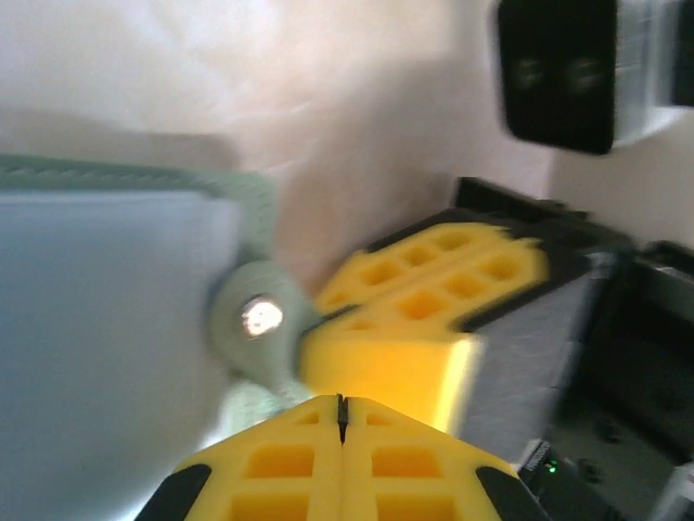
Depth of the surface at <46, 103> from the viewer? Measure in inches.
It's 2.8 in away.
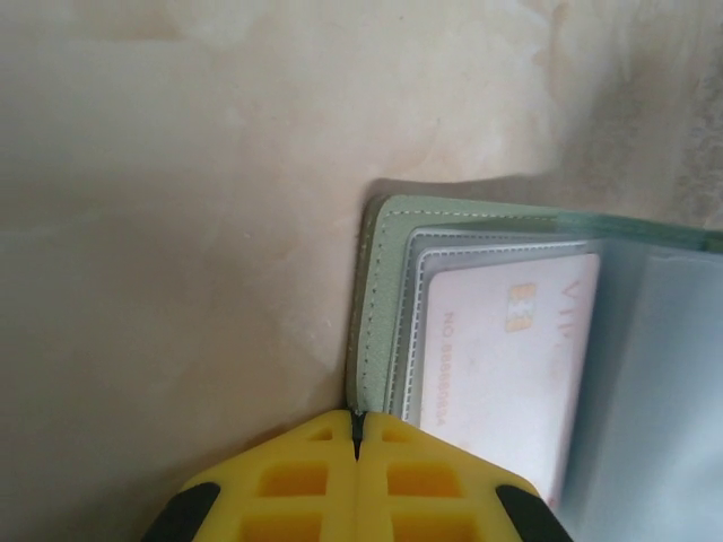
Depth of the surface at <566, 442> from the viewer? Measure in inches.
It's 5.4 in away.
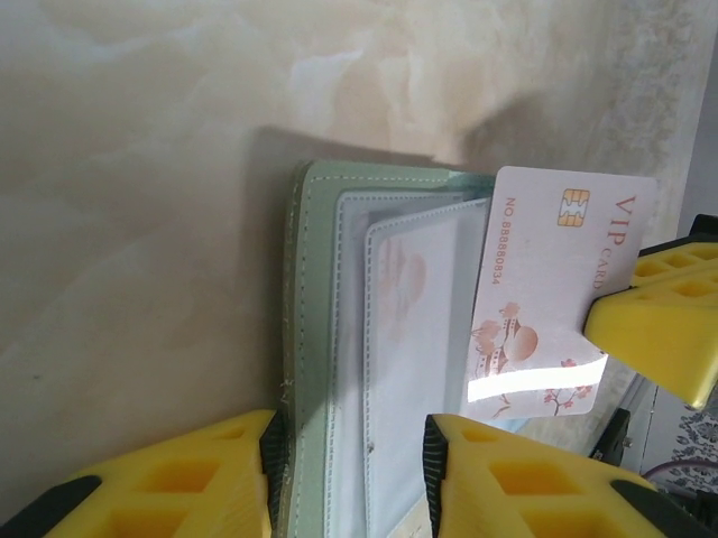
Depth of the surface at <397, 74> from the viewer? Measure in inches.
It's 4.2 in away.
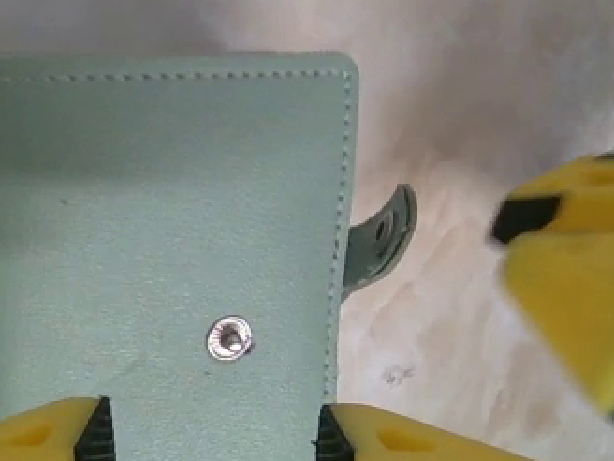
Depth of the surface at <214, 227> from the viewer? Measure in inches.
It's 5.2 in away.
